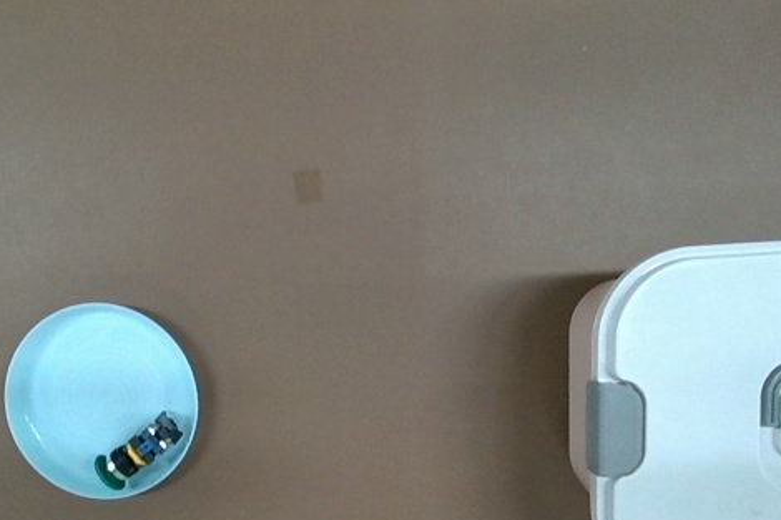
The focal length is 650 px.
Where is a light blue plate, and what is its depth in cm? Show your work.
Location: (98, 369)
Opposite edges: (101, 304), (101, 499)
Span in pixels = 499 − 304 = 195 px
Physical span ≈ 18.3 cm
Distance = focal length × physical span / span in pixels = 650 × 18.3 / 195 = 61.0 cm
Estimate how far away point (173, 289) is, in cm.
60.0
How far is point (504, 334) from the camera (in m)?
0.581
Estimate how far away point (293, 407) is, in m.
0.603
